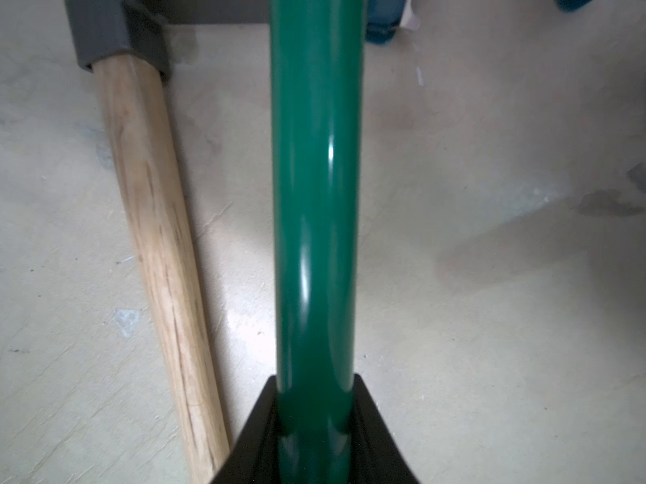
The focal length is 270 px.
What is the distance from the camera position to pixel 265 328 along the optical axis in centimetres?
16.7

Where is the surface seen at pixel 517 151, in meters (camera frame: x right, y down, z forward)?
(0.108, -0.047, 0.155)

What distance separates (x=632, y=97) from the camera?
152 millimetres

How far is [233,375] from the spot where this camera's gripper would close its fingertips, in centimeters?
9.6

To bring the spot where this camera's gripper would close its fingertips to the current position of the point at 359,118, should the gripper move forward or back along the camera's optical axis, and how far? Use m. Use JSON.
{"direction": "back", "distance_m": 0.022}

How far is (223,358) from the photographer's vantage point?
0.555 feet

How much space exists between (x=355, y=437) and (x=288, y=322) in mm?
35

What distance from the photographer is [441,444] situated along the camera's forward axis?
0.173 meters

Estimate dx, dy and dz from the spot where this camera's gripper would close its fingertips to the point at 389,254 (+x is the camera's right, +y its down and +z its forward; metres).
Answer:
(0.041, -0.043, 0.066)

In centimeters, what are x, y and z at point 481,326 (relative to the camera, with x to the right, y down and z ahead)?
(9.4, 4.6, 16.5)

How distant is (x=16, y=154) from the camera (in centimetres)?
15.9

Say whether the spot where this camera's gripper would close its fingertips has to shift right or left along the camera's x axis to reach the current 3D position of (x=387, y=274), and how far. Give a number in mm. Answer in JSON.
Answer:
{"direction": "right", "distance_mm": 40}

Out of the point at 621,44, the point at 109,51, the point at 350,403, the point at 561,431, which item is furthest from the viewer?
the point at 561,431

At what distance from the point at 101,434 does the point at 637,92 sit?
0.370m

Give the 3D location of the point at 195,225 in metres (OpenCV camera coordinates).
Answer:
(-0.077, -0.009, 0.162)

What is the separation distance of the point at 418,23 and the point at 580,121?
10.2cm

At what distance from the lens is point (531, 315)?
6.45 inches

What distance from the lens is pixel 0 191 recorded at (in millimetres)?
161

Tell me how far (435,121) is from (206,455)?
221 mm

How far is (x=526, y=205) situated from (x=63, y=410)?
0.311m

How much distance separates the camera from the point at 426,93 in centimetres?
15.3

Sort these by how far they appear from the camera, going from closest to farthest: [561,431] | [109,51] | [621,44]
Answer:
[109,51]
[621,44]
[561,431]

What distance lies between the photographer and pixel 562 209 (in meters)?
0.158

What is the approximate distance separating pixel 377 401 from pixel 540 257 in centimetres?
12.4

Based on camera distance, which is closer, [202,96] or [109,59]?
[109,59]

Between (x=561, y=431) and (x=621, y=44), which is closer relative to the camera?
(x=621, y=44)

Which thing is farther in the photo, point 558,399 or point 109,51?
point 558,399
